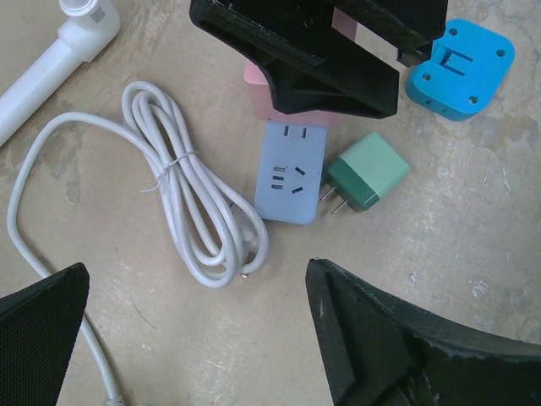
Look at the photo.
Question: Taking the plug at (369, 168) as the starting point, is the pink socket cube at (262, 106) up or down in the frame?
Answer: up

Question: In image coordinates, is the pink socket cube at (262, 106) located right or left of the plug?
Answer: left

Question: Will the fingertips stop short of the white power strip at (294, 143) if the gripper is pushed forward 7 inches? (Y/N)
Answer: N

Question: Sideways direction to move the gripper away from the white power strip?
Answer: left

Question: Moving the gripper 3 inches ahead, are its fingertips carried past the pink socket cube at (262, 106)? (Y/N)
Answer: N

